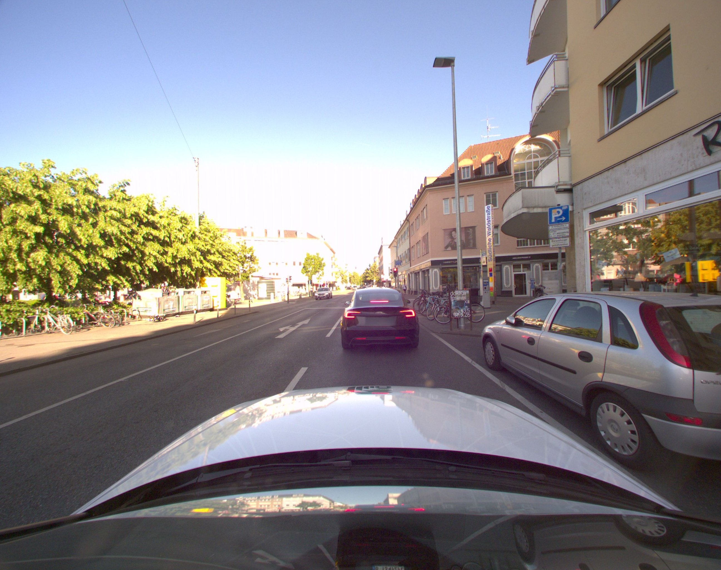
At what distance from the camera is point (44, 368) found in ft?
20.1

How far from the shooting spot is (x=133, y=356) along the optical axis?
265 inches

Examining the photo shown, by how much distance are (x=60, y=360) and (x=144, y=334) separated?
3.51 meters

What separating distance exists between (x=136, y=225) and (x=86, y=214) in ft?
7.16

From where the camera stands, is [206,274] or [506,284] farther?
[506,284]

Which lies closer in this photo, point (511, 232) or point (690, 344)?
point (690, 344)

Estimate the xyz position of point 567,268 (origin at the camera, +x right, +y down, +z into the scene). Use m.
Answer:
(8.09, -0.61, 10.78)

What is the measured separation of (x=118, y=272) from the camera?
1392 cm

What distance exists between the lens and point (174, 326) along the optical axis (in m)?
12.0

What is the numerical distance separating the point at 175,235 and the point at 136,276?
3.34 metres

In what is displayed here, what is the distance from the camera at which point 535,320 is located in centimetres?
364

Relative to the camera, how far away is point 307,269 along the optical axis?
44568mm

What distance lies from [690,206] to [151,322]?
19.6 m

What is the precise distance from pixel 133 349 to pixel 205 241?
48.9 ft

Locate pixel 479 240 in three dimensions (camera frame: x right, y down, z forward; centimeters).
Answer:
(1092, -403, 2572)

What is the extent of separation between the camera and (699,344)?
84.4 inches

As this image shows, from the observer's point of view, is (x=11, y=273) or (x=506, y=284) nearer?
(x=11, y=273)

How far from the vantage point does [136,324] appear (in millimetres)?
12704

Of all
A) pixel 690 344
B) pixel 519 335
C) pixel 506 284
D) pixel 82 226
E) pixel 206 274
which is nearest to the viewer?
pixel 690 344

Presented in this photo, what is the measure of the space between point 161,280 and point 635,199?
2171 cm

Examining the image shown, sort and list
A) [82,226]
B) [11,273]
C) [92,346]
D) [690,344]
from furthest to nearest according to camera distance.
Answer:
[82,226] → [11,273] → [92,346] → [690,344]

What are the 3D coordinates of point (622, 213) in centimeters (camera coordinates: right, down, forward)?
(784, -212, 821)

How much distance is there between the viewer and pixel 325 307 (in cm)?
1898
